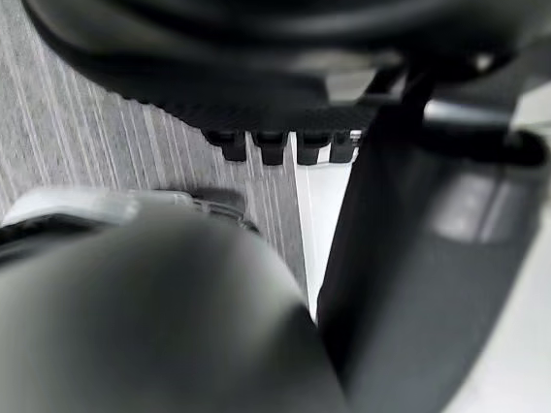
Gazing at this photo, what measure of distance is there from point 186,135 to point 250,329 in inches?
24.15

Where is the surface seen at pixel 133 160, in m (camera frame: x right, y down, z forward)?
(-0.287, -0.092, 0.605)

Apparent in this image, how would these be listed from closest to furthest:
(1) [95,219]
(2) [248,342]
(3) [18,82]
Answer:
(2) [248,342]
(1) [95,219]
(3) [18,82]

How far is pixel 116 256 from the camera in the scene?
0.236 ft

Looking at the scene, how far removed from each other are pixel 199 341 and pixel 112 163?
63.0 cm

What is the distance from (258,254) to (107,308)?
4.0 cm

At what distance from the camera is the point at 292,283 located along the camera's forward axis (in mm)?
93

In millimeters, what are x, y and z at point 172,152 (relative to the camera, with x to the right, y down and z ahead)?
(-215, -111, 621)

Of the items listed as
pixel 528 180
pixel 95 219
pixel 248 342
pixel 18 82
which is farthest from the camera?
pixel 18 82

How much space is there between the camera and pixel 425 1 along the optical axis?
1.64 inches

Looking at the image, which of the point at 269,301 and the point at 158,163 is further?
the point at 158,163

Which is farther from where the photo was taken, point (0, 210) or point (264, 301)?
point (0, 210)

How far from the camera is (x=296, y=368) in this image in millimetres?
60

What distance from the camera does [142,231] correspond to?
8.0cm

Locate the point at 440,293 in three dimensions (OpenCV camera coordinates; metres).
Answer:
(0.027, 0.014, 0.045)

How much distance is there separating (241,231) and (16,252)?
6.4 centimetres

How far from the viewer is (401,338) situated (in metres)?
0.050

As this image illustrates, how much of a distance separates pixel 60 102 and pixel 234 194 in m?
0.366

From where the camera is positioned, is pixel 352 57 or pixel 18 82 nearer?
pixel 352 57

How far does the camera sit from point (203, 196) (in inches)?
25.38

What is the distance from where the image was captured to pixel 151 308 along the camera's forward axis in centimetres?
6.4

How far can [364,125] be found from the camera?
6.3 centimetres
